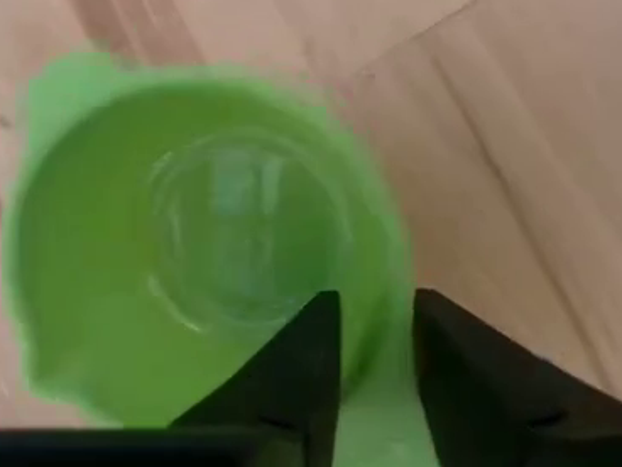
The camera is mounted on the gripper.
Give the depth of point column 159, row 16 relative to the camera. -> about 138 mm
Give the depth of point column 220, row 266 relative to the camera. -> about 137 mm
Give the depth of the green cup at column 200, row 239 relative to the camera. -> about 137 mm
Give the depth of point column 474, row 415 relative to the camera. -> about 72 mm
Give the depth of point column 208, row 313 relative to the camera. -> about 140 mm
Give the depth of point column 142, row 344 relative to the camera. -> about 138 mm
